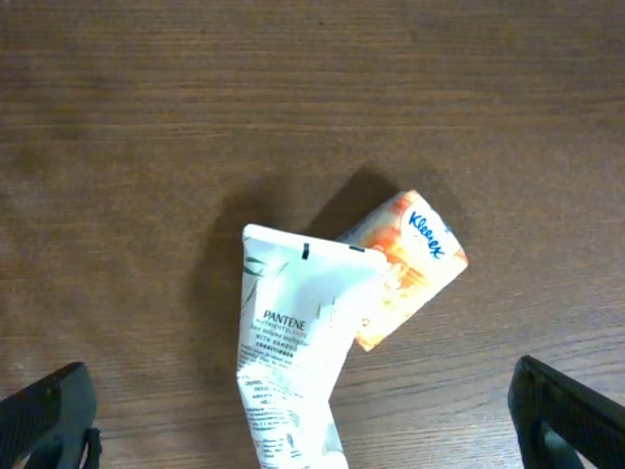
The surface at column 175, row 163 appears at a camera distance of 23.4 centimeters.
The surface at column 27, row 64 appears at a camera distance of 22.6 centimeters.
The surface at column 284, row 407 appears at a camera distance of 19.6 centimeters.
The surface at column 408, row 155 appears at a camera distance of 25.1 centimeters.
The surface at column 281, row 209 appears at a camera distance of 24.1 centimeters.
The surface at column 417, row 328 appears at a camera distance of 25.0 centimeters.
